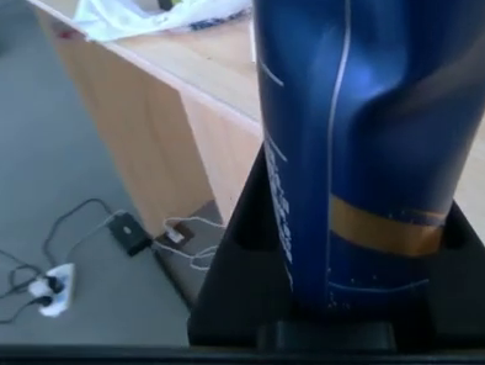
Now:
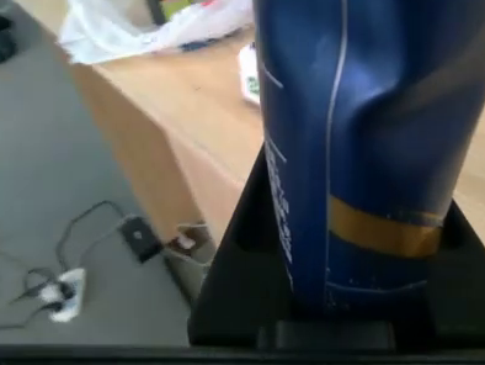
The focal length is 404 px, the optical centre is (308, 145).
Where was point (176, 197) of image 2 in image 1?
[166, 192]
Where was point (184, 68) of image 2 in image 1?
[194, 43]
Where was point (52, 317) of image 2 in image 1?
[41, 311]
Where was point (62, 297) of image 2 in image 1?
[50, 292]
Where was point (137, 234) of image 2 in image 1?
[126, 230]
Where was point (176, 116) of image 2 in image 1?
[193, 80]
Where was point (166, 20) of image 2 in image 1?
[175, 3]
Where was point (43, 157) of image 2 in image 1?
[26, 157]
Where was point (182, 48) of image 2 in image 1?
[191, 27]
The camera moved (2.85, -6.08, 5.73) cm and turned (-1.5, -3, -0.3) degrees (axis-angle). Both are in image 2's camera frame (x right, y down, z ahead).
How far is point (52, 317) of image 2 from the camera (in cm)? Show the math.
Match in image 1: (41, 311)
Lens distortion: small
Corrected for the turn = (41, 311) rotated by (1.5, 3, 0.3) degrees = (72, 292)
Parallax in y = 292 - 317 = -25 px
Pixels from centre = 292 - 145 = 147 px
Depth = (focal length * move down - pixels from centre * move ahead) / parallax = (404 * (-6.08) - 147 * 5.73) / (-25) = (-2456.32 - 842.31) / (-25) = -3298.63 / (-25) = 131.9 cm
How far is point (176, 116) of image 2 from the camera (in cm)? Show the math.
Match in image 1: (193, 80)
Lens distortion: small
Corrected for the turn = (193, 80) rotated by (1.5, 3, 0.3) degrees = (215, 70)
Parallax in y = 70 - 116 = -46 px
Pixels from centre = 70 - 145 = -75 px
Depth = (focal length * move down - pixels from centre * move ahead) / parallax = (404 * (-6.08) - (-75) * 5.73) / (-46) = (-2456.32 - (-429.75)) / (-46) = -2026.57 / (-46) = 44.1 cm
